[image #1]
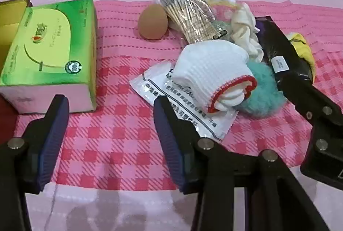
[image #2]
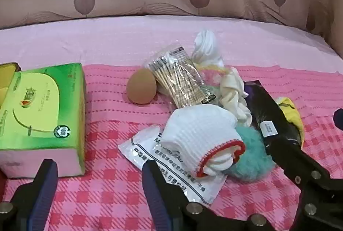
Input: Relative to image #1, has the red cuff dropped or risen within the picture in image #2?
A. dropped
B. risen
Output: A
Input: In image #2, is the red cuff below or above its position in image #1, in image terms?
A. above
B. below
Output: B
